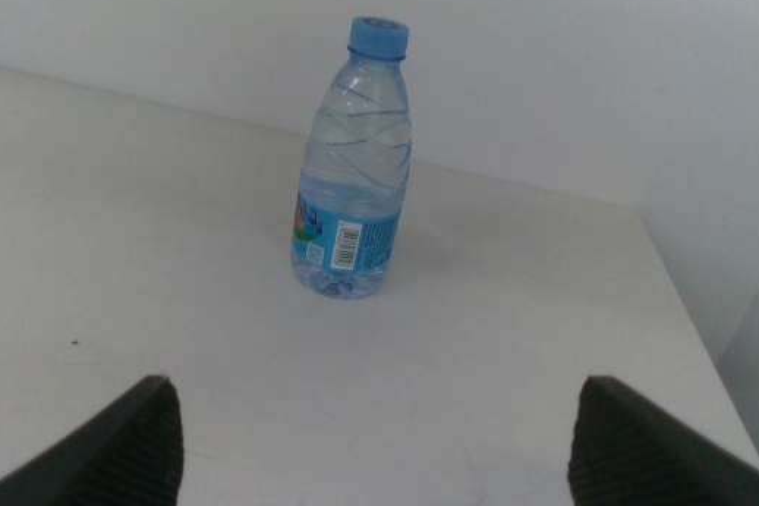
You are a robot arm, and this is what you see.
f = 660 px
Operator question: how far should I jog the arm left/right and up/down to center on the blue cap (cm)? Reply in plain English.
The planar move that aligns the end effector with the blue cap is 1.0 centimetres to the right and 5.5 centimetres up.
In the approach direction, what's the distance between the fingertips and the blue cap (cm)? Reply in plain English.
The forward distance from the fingertips along the gripper's pointing direction to the blue cap is 26.7 centimetres.
